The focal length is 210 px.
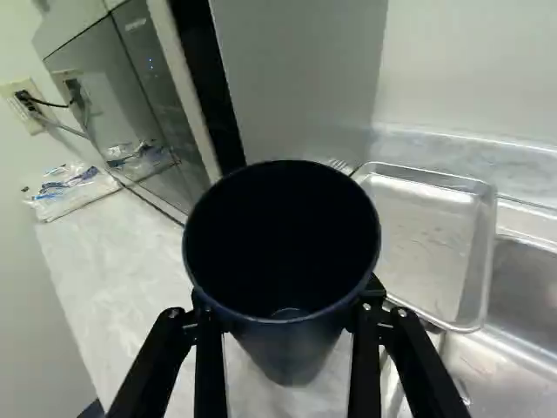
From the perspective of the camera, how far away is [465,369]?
33.5cm

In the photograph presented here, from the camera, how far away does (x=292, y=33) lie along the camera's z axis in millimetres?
181

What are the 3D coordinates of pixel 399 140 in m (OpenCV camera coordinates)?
(0.244, -0.163, 0.437)

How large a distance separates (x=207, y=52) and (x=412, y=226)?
0.348 metres

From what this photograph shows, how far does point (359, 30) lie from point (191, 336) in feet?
1.232

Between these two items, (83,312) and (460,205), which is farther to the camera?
(460,205)

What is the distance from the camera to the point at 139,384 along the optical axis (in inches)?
3.30

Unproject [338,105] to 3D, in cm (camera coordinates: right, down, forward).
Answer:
(7.5, -15.9, 29.4)

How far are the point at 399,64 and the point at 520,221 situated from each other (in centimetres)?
34.7

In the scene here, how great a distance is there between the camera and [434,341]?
0.215 meters

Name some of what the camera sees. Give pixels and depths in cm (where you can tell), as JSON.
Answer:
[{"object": "counter", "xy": [112, 262], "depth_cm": 34.0}, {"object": "tray", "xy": [426, 239], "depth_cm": 31.0}, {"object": "cup", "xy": [292, 347]}]

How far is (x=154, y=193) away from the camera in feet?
1.217

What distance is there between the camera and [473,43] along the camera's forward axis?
316mm

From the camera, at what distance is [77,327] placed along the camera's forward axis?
0.848 feet

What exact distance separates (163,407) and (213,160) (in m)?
0.159

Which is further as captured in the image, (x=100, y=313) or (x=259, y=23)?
(x=100, y=313)

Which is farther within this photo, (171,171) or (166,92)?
(171,171)

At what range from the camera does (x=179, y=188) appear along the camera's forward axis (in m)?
0.270
